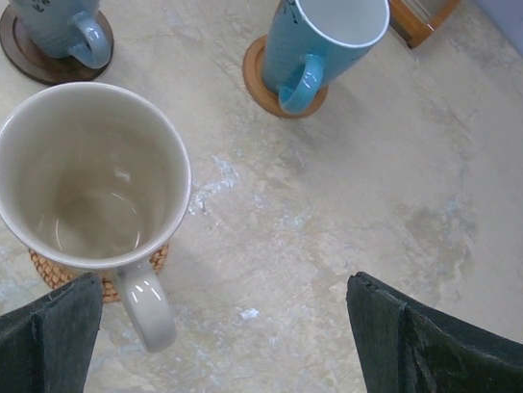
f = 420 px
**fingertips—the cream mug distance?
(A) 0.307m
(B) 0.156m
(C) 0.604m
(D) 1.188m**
(B) 0.156m

